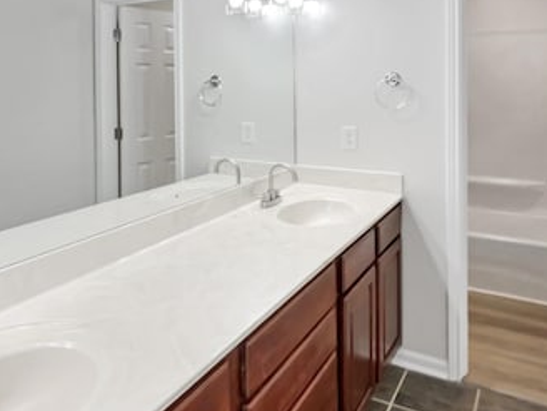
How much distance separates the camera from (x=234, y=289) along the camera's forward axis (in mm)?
1447

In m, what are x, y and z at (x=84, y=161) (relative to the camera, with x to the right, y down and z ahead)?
(-0.57, -0.13, 1.57)

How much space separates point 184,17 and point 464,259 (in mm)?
1653

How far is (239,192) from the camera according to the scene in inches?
94.0

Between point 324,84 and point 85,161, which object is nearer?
point 85,161

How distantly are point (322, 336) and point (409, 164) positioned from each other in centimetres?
113

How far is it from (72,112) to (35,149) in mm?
160

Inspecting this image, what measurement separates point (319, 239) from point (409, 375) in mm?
1151

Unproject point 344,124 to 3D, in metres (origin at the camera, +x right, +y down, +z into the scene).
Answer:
(0.35, -0.41, 2.67)

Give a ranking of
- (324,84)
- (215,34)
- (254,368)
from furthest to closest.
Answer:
1. (324,84)
2. (215,34)
3. (254,368)

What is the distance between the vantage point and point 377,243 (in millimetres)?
2267

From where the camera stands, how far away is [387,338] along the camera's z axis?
2476 mm

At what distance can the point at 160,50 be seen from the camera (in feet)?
6.01

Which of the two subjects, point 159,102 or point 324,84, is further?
point 324,84

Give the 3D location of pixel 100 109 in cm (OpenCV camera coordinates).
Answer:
(-53, -29, 160)

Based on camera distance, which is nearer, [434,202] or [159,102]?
[159,102]

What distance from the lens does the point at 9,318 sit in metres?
1.28

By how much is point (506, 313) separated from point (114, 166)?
103 inches

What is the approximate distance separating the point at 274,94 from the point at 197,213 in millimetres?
841

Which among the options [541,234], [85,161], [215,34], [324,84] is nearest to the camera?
[85,161]

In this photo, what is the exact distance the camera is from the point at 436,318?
2.61m

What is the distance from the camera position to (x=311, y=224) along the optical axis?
228 centimetres

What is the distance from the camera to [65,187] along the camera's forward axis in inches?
60.2
